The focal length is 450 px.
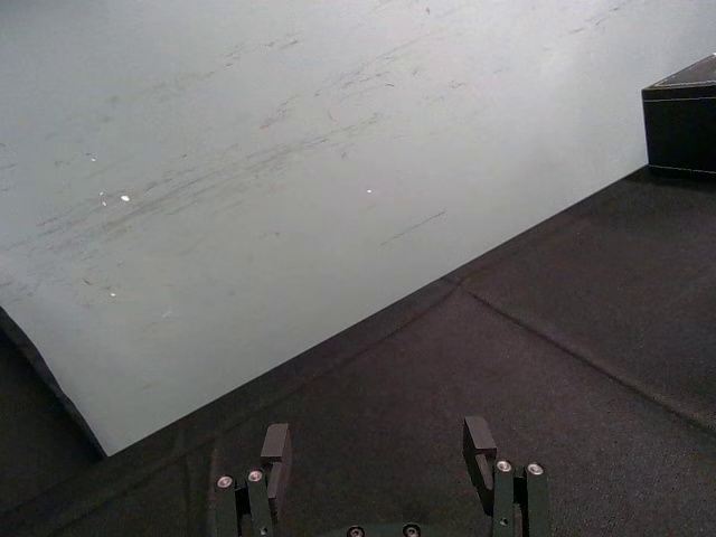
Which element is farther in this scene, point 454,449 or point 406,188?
point 406,188

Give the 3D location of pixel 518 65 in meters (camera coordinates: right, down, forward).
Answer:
(0.239, -0.311, 0.674)

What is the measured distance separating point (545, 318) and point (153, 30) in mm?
589

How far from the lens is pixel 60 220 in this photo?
600 millimetres

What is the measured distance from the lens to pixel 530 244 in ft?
1.963

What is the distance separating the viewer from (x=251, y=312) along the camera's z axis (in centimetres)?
67.4

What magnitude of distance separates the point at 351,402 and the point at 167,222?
0.367m

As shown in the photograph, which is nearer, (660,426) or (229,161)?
(660,426)

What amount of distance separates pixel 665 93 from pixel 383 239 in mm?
406

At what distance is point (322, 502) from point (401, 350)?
7.60 inches

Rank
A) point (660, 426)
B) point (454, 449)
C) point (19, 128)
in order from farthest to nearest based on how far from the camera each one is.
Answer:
point (19, 128) → point (454, 449) → point (660, 426)

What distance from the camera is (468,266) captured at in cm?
61.7

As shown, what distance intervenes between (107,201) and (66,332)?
20.3 centimetres

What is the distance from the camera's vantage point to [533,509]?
0.126 meters

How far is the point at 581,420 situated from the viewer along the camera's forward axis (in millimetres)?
318

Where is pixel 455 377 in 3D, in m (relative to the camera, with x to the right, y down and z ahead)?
(0.091, 0.105, 0.428)

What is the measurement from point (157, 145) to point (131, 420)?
16.43 inches

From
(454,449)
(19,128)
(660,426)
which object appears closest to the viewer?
(660,426)

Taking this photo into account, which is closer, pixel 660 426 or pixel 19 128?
pixel 660 426

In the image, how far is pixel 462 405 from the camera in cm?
39.0

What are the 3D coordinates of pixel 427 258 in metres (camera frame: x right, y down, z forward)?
(0.107, -0.016, 0.722)

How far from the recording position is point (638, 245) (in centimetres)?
48.0

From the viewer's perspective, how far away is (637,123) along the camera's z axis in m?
0.780
